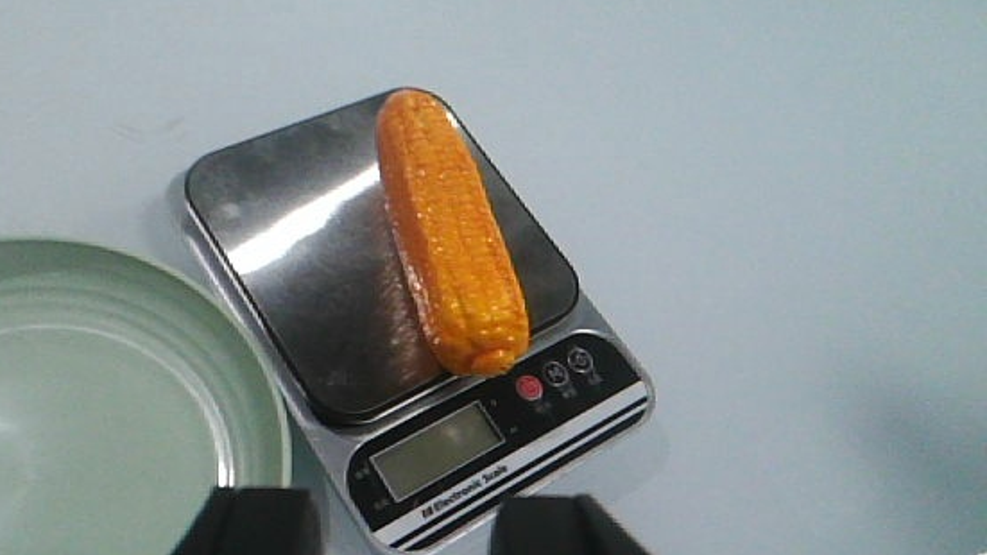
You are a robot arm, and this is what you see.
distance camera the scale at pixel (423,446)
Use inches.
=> 14.0 inches.
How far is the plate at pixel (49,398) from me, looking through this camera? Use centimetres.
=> 35.5 centimetres.
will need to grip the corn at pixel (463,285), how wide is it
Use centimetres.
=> 4.1 centimetres.
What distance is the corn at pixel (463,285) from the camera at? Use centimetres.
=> 33.2 centimetres.
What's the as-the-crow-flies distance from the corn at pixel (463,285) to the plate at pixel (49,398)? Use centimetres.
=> 17.3 centimetres.
